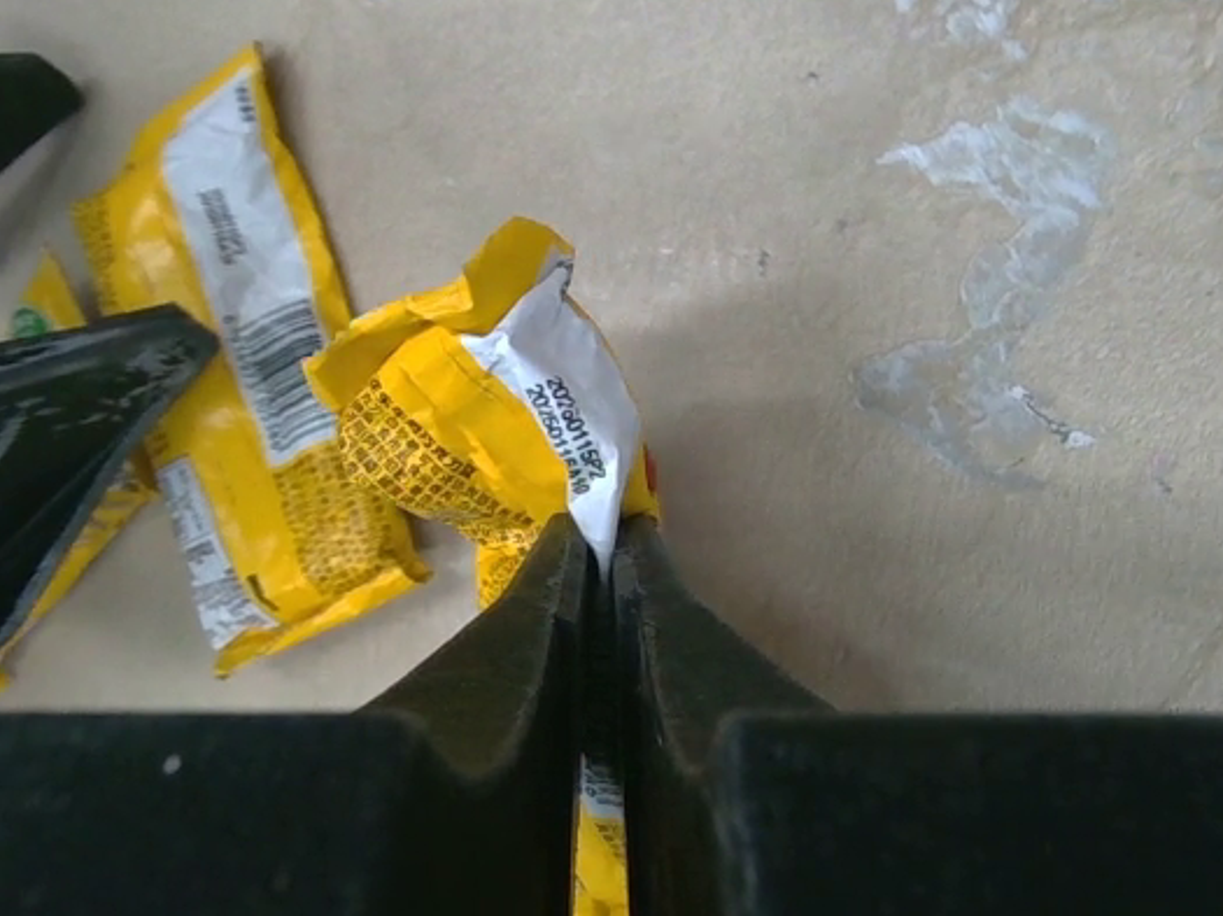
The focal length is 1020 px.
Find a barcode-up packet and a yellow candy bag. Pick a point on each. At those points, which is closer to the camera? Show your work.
Barcode-up packet: pixel (203, 231), depth ~ 21.1 cm
Yellow candy bag: pixel (52, 297), depth ~ 23.8 cm
Comparison: 21.1 < 23.8
Closer to the camera: barcode-up packet
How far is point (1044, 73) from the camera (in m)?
0.151
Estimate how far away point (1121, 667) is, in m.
0.158
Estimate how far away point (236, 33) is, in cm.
22.1
